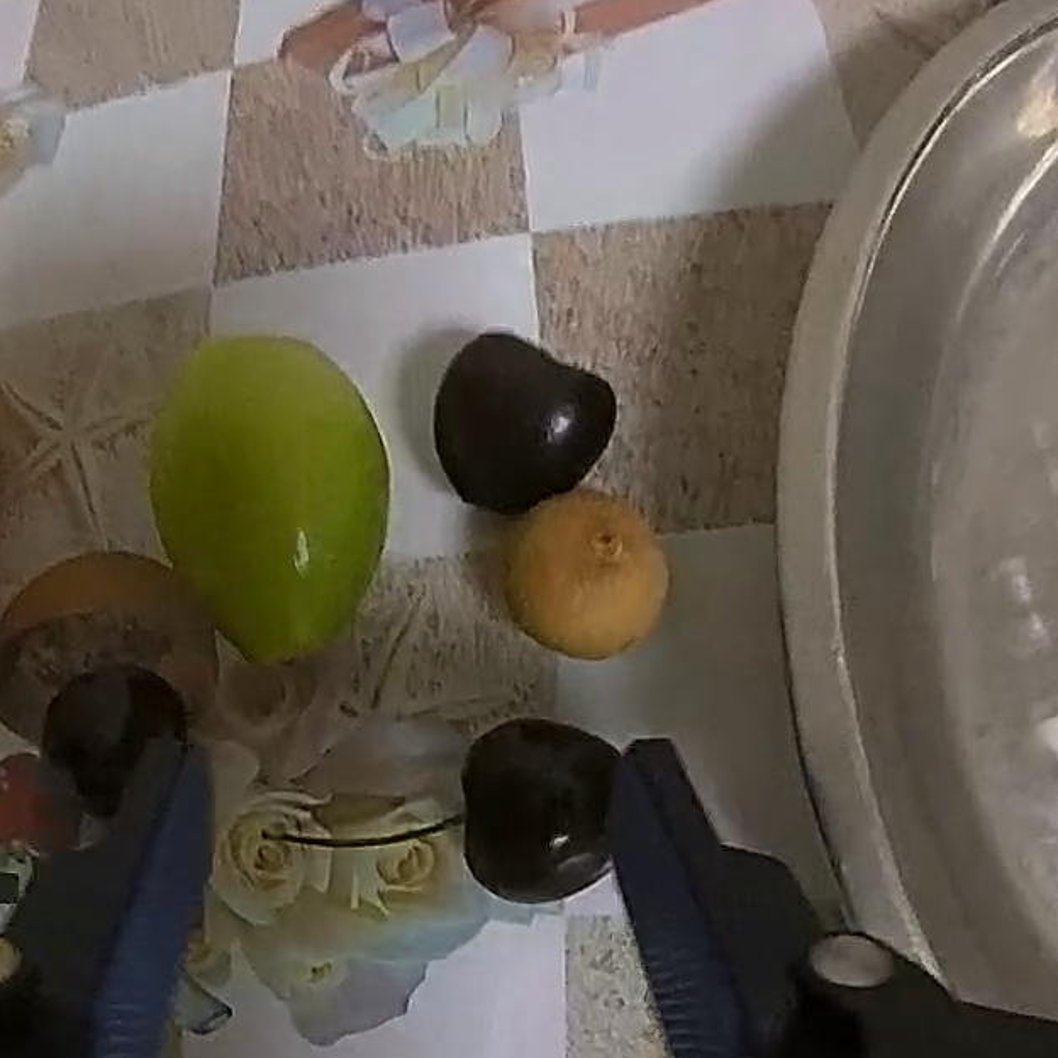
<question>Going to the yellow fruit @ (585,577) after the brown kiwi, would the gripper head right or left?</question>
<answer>Right</answer>
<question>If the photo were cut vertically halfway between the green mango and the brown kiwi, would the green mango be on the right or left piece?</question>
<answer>Right</answer>
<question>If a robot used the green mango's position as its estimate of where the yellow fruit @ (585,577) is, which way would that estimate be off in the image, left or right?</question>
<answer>Left</answer>
